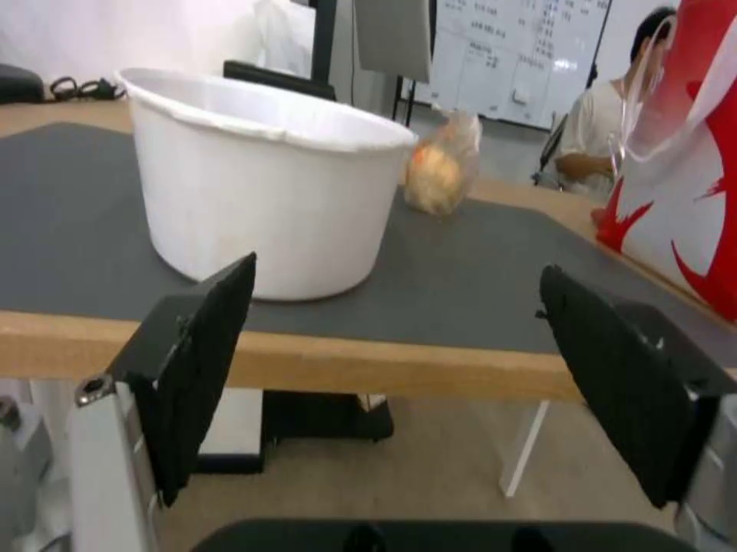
Q: Need the farther of the point at 224,110 and the point at 556,415 from the camera.
A: the point at 556,415
Q: what depth is the point at 575,307 at
Roughly is fine.
A: approx. 11 centimetres
Q: How far does the point at 575,307 sit from the point at 556,415? Roughly is fine.
A: approx. 177 centimetres
Q: How much farther than the point at 414,389 is the point at 510,163 from the camera? Roughly is fine.
A: approx. 309 centimetres
Q: Work out how far the point at 301,305 is from the camera's viewpoint. Roughly is fine.
A: approx. 28 centimetres
Q: what depth is the point at 32,307 at
Roughly is fine.
A: approx. 22 centimetres
